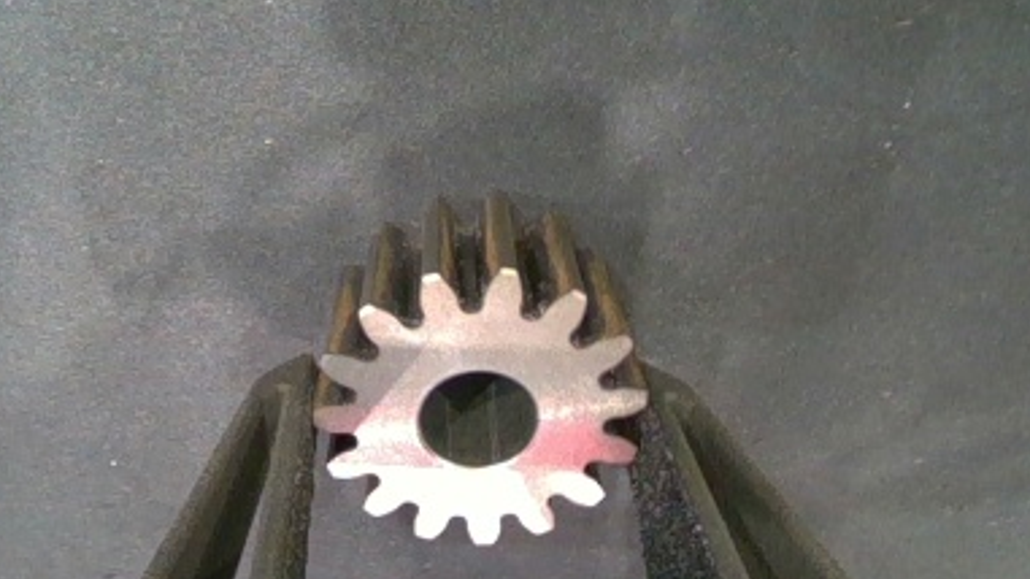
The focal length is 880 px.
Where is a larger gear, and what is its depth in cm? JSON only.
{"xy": [423, 390], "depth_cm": 11.0}
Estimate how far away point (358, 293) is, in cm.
12.0
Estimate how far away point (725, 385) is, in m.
0.135
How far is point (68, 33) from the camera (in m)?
0.108
